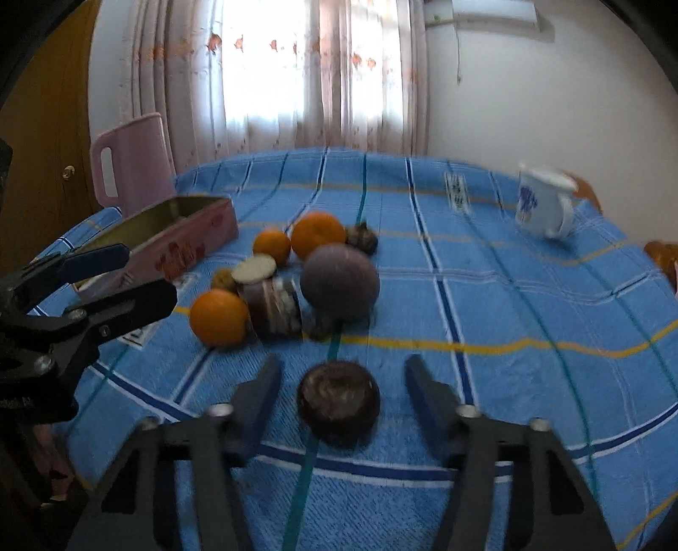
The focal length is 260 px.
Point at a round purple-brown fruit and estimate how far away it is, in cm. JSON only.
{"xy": [340, 280], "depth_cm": 14.9}
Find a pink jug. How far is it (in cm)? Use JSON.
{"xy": [142, 169], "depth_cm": 36.4}
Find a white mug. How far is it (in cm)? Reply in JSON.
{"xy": [545, 211], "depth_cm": 27.1}
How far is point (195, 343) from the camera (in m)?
0.15
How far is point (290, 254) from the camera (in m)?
0.24
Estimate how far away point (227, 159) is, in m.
0.48
